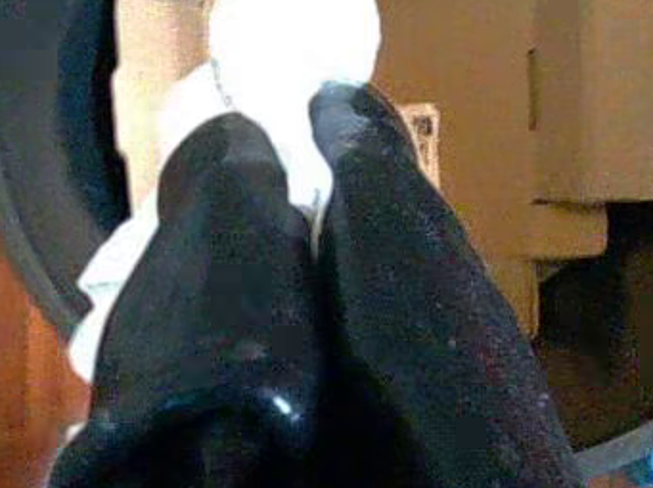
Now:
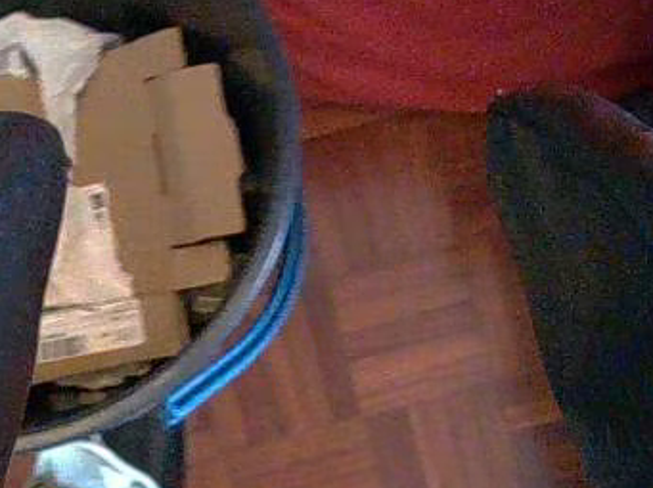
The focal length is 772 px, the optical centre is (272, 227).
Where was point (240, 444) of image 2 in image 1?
out of view
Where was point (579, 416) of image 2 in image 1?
on the gripper
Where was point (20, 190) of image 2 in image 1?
on the gripper
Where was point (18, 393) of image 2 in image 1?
on the gripper
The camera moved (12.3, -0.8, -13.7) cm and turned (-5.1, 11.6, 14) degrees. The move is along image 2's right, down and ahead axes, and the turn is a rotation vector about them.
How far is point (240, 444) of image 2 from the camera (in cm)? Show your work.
Same point in image 1: out of view, so can't triangulate
Depth by eye: about 68.5 cm
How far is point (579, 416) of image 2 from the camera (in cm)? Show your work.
Same point in image 1: it moves with the camera, so can't triangulate
Depth by eye: about 8.0 cm
